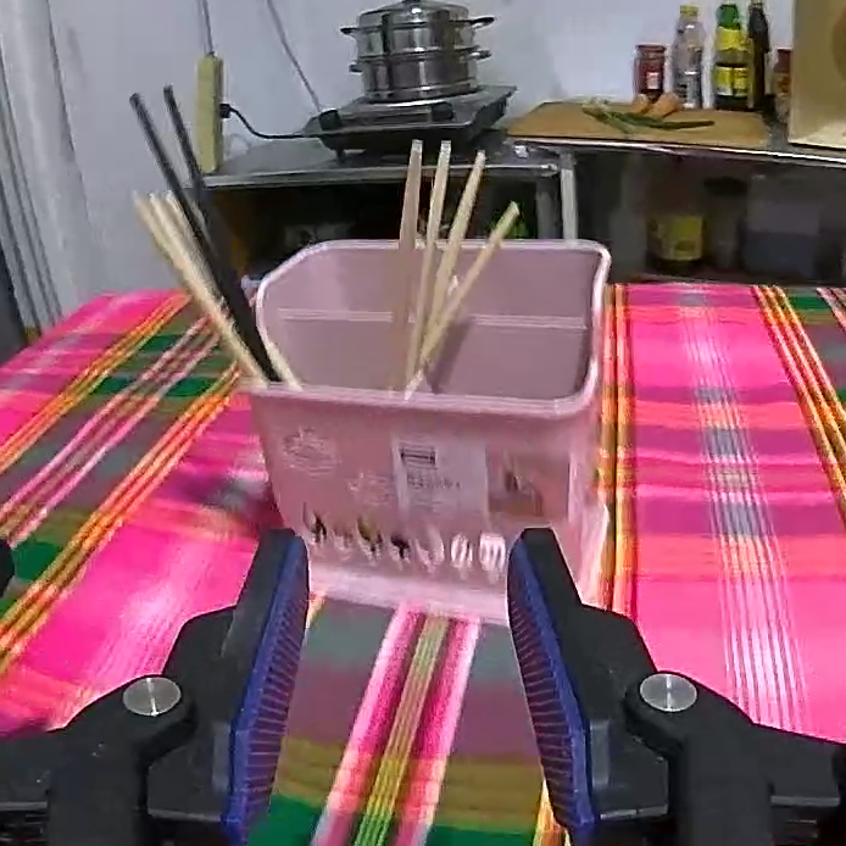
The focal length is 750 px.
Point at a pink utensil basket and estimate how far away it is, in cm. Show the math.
Position in the image: (410, 495)
Edge pixels: (256, 427), (597, 431)
Span in pixels = sqrt((597 - 256)^2 + (431 - 427)^2) = 341 px
Actual span: about 14.1 cm
Depth = focal length * actual span / span in pixels = 750 * 14.1 / 341 = 31.0 cm
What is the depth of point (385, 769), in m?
0.250
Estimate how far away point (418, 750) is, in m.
0.257
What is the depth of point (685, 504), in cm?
36.6
